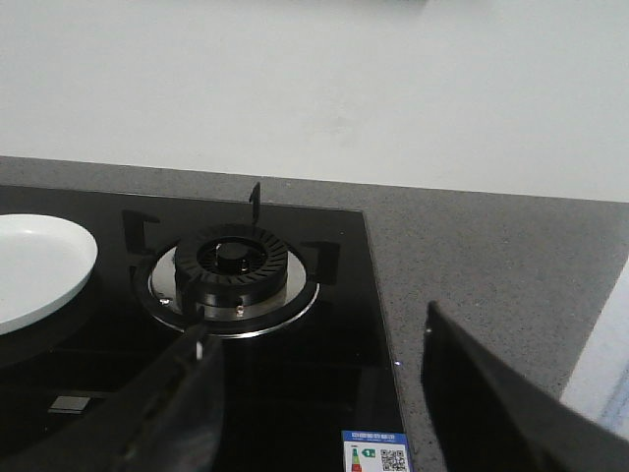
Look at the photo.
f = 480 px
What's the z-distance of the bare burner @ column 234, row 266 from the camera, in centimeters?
~45.8 cm
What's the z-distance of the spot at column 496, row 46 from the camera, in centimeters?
~63.5 cm
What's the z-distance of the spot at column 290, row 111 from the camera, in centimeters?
~67.7 cm
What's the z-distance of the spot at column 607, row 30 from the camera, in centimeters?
~62.6 cm
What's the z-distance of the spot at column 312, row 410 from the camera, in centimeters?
~35.5 cm
